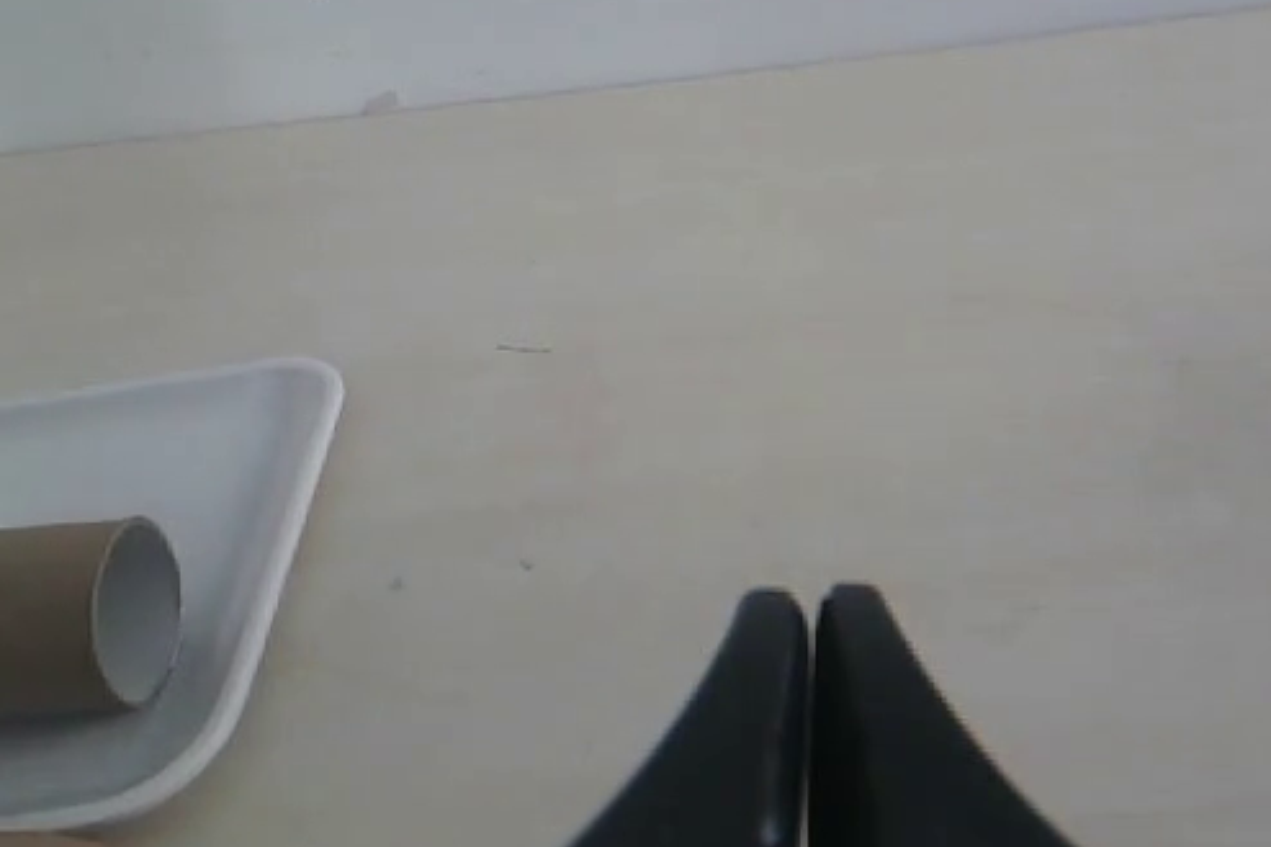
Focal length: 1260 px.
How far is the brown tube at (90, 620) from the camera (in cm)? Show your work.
Physical span ≈ 5.2 cm
Opposite edges: (90, 523), (90, 711)
Apparent span = 711 - 523 = 188 px
Distance from the camera = focal length × physical span / apparent span = 1260 × 5.2 / 188 = 34.9 cm
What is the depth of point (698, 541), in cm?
38.2
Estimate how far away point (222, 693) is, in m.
0.338
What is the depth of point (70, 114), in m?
0.675
